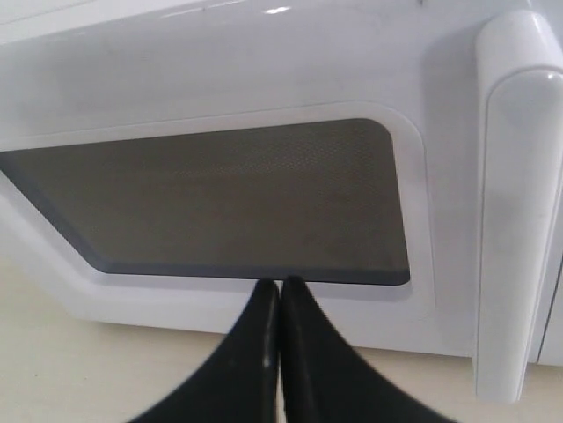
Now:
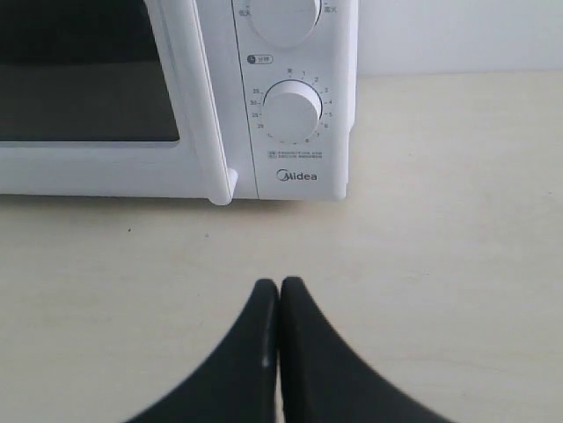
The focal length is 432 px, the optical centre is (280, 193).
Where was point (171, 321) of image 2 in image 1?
out of view
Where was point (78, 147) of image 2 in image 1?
hidden
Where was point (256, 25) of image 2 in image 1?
out of view
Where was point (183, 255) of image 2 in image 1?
out of view
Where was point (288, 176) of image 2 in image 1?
out of view
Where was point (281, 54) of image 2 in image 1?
out of view
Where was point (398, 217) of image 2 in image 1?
out of view
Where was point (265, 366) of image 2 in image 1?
on the gripper
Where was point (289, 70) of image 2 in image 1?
out of view
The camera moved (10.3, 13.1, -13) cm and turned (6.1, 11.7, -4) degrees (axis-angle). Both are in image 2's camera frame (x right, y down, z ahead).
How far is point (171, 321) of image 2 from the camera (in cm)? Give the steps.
Same point in image 1: out of view, so can't triangulate
Depth: about 31.6 cm
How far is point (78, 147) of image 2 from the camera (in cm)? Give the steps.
Same point in image 1: hidden, so can't triangulate
Depth: about 39.4 cm
